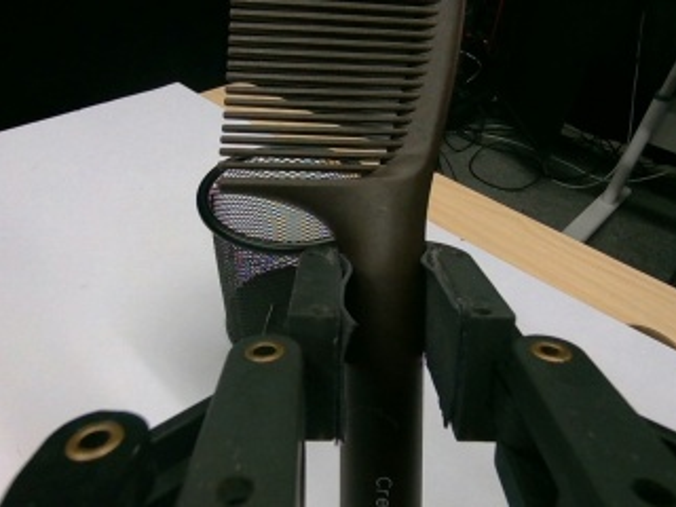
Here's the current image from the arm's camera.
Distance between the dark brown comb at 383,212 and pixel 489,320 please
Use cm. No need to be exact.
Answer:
3 cm
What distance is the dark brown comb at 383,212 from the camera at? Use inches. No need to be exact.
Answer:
4 in
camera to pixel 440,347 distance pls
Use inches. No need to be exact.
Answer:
3 in
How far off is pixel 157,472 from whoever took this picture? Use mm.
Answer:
62 mm
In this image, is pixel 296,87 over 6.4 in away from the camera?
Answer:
Nope
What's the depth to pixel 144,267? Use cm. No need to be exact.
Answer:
32 cm
